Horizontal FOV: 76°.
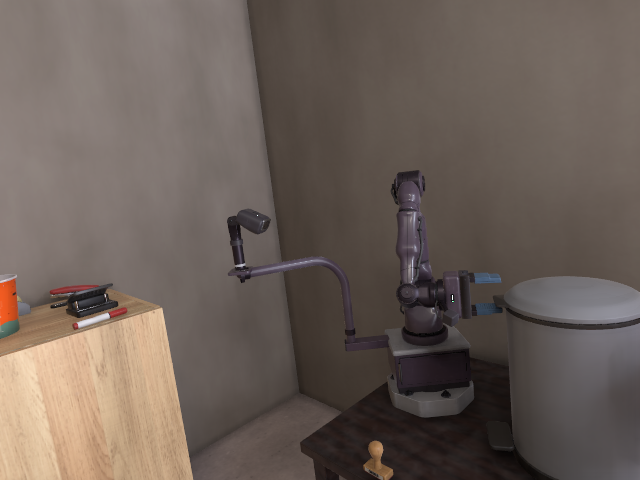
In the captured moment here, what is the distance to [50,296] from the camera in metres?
1.381

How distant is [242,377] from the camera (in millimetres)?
1921

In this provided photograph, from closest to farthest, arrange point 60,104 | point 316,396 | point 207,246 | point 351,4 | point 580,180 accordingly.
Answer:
point 580,180 < point 60,104 < point 351,4 < point 207,246 < point 316,396

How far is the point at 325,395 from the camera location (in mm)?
2013

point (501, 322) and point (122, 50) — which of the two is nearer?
point (501, 322)

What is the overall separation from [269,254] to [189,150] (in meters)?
0.619

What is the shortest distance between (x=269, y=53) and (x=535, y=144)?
123.8cm

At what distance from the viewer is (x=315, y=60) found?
1.654m

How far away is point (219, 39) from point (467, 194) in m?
1.282

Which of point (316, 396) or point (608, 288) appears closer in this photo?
point (608, 288)

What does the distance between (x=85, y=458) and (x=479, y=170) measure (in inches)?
53.20

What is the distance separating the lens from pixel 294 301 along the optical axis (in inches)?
80.81

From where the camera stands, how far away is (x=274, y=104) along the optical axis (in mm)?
1884

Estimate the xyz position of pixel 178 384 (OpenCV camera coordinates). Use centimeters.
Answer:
(-59.3, 60.6, 170.3)

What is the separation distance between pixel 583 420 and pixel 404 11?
49.22 inches

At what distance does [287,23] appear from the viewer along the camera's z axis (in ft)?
5.670

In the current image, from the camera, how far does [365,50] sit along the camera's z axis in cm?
147.3

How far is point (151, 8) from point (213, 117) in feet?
1.506

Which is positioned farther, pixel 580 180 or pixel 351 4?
pixel 351 4

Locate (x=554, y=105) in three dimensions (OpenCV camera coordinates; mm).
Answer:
(623, -357, 1080)

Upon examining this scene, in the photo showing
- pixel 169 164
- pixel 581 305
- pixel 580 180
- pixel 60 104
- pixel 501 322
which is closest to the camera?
pixel 581 305

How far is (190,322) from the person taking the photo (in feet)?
5.689

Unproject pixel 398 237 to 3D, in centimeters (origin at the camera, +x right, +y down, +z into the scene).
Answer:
(18.6, -0.6, 96.5)
